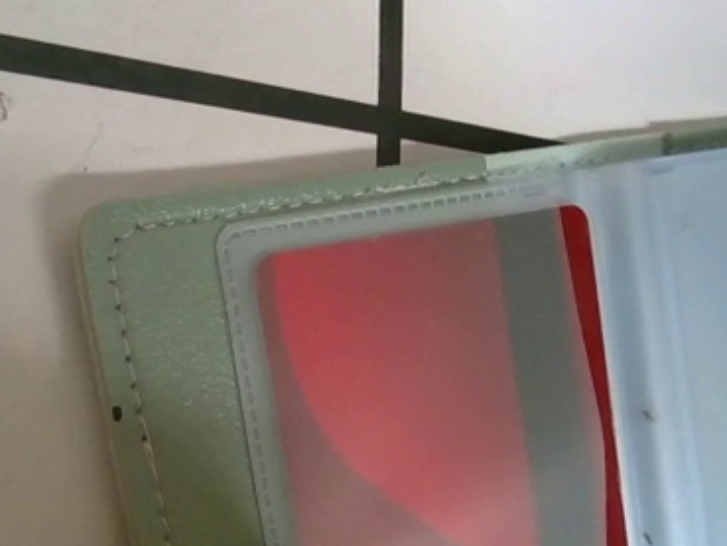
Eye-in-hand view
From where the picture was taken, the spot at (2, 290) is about 8.0 cm away.
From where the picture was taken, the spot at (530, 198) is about 11.5 cm away.
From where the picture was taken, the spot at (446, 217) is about 10.7 cm away.
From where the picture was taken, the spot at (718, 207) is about 13.9 cm away.
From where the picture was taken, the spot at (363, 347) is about 9.8 cm away.
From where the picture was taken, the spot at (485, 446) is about 10.8 cm away.
